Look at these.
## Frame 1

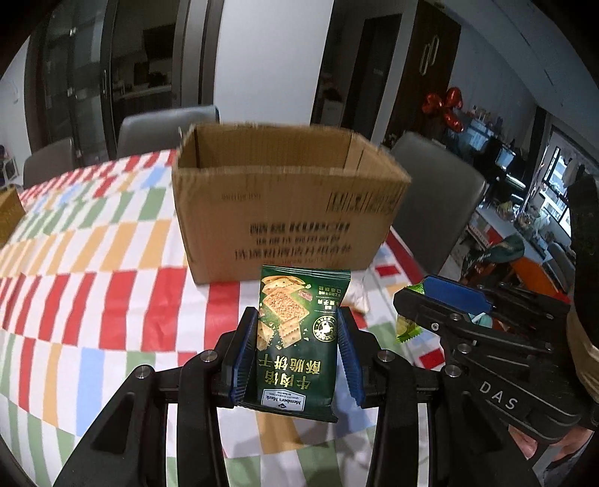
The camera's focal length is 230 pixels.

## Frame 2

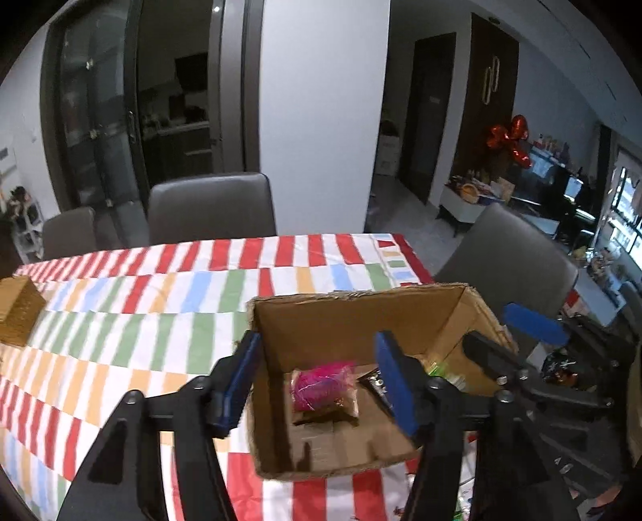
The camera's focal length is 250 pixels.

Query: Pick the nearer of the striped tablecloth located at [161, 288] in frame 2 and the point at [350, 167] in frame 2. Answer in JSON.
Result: {"answer": "striped tablecloth located at [161, 288] in frame 2"}
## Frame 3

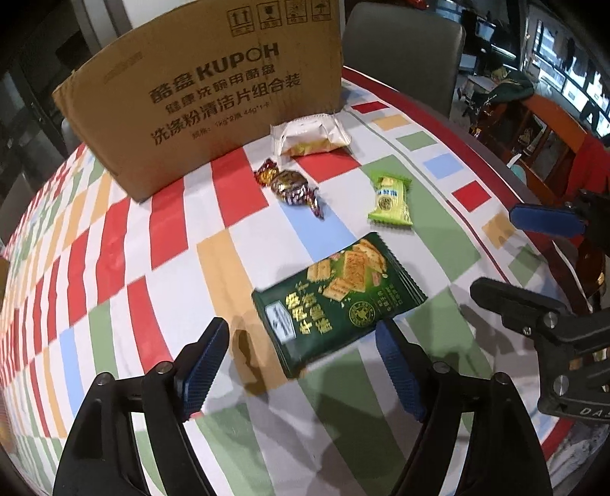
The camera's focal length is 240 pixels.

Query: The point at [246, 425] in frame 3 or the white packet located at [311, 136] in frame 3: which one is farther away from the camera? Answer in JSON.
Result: {"answer": "white packet located at [311, 136] in frame 3"}
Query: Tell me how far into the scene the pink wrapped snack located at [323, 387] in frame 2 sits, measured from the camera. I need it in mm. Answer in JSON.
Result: {"answer_mm": 236}
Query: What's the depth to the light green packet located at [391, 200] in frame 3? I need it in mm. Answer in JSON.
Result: {"answer_mm": 141}
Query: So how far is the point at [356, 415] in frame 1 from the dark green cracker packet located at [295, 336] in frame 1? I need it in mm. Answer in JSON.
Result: {"answer_mm": 146}
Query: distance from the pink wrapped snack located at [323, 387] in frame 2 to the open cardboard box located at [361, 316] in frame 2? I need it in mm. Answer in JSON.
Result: {"answer_mm": 84}
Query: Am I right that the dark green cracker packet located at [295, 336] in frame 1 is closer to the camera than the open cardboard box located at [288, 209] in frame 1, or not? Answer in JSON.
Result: {"answer": true}
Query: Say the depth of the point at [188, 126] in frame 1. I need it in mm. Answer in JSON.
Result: {"answer_mm": 600}
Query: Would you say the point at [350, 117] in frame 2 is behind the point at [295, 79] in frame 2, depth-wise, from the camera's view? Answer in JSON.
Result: {"answer": true}
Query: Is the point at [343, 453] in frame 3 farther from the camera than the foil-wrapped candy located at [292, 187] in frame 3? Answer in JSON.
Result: {"answer": false}
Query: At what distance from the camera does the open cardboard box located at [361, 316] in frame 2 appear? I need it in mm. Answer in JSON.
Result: {"answer_mm": 238}
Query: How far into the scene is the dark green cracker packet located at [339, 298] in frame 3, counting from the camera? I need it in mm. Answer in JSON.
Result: {"answer_mm": 121}
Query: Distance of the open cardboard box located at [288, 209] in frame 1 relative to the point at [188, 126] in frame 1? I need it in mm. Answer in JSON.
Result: {"answer_mm": 644}
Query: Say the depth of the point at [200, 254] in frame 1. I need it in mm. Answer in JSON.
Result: {"answer_mm": 220}
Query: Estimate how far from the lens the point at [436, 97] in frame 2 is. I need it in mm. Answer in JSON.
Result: {"answer_mm": 2014}
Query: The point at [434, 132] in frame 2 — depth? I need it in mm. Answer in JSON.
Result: {"answer_mm": 2228}
